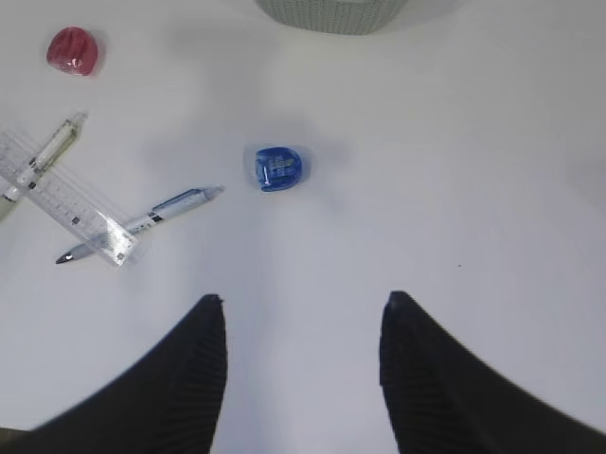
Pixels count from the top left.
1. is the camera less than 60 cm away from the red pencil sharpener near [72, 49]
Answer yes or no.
yes
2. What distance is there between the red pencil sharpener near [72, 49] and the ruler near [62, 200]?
13.5 cm
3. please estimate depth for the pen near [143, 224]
40.2 cm
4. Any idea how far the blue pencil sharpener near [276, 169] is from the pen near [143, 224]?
12.4 cm
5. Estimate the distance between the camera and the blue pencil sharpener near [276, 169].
39.9 cm
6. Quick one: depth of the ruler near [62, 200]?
41.3 cm
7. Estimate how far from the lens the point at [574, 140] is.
42.0 cm
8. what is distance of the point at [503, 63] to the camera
43.0 cm
